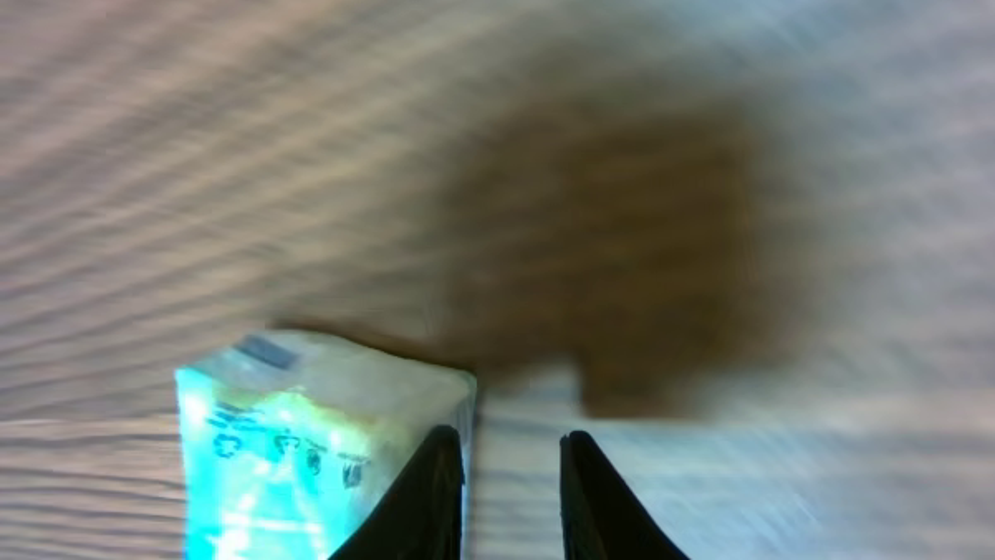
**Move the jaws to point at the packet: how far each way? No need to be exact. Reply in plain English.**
Slide 0.04 m left and 0.01 m up.

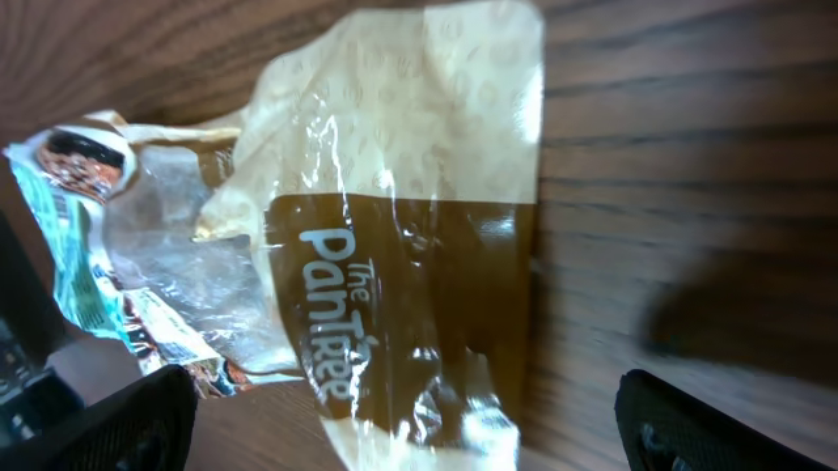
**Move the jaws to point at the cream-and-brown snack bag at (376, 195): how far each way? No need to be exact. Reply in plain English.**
Slide 0.01 m left and 0.03 m up.

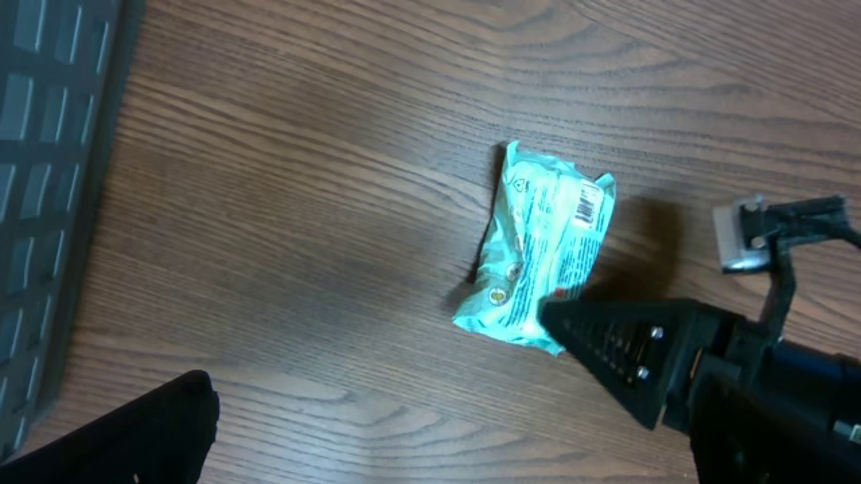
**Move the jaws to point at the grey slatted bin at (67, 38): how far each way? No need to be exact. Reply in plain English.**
Slide 0.16 m left and 0.07 m up.

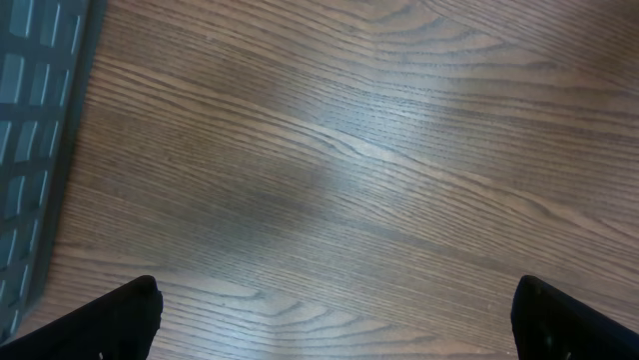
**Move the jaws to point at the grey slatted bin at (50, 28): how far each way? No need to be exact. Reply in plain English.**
Slide 0.16 m left and 0.07 m up.

